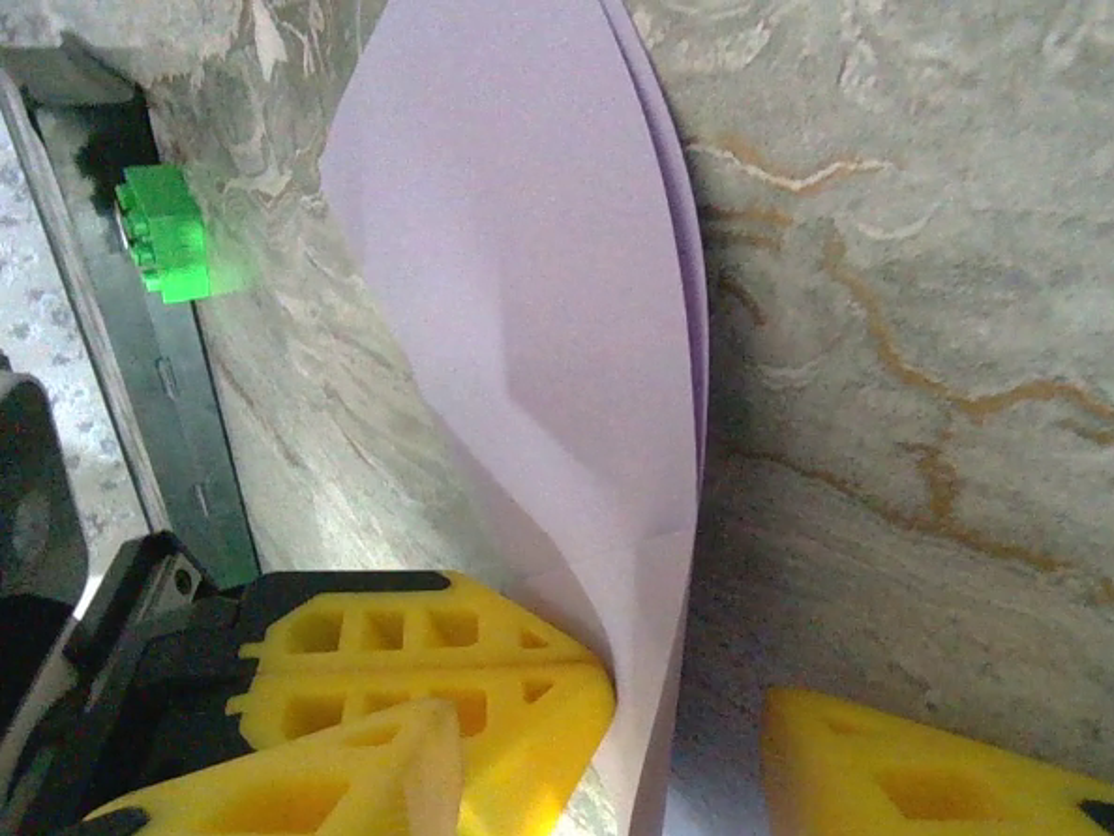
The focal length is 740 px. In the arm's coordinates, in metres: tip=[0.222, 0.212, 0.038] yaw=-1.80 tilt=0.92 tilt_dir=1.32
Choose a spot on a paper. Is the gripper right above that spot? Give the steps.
Paper: pixel (497, 188)
Going straight down, the gripper lands at: (750, 645)
Gap right in the picture ≈ -0.055 m
Gap up in the picture ≈ 0.061 m
Picture right, in the arm's axes = (cos(yaw), sin(yaw)) = (cos(-1.80), sin(-1.80)) = (-0.227, -0.974)
Picture up, in the arm's axes = (-sin(yaw), cos(yaw)) = (0.974, -0.227)
Move = gap right × picture right + gap up × picture up = -0.055 × (-0.227, -0.974) + 0.061 × (0.974, -0.227) = (0.072, 0.040) m
New position = tip + move = (0.222, 0.212) + (0.072, 0.040) = (0.294, 0.252) m
Distance to move = √(0.072² + 0.040²) = 0.082 m
Lined up (within 0.02 m)? 0.082 ≥ 0.02, so no
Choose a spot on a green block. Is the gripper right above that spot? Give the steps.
Green block: pixel (160, 214)
Going straight down, the gripper lands at: (750, 645)
Gap right in the picture ≈ -0.294 m
Gap up in the picture ≈ 0.040 m
Picture right, in the arm's axes = (cos(yaw), sin(yaw)) = (cos(-1.80), sin(-1.80)) = (-0.227, -0.974)
Picture up, in the arm's axes = (-sin(yaw), cos(yaw)) = (0.974, -0.227)
Move = gap right × picture right + gap up × picture up = -0.294 × (-0.227, -0.974) + 0.040 × (0.974, -0.227) = (0.106, 0.277) m
New position = tip + move = (0.222, 0.212) + (0.106, 0.277) = (0.328, 0.489) m
Distance to move = √(0.106² + 0.277²) = 0.297 m
Lined up (within 0.02 m)? 0.297 ≥ 0.02, so no
